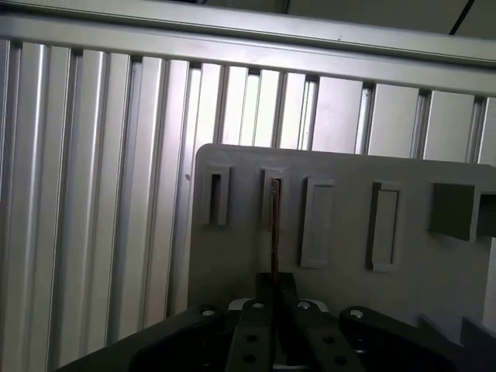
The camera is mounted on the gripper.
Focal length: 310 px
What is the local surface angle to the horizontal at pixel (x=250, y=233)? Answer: 2 deg
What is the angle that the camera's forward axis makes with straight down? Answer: 3 deg
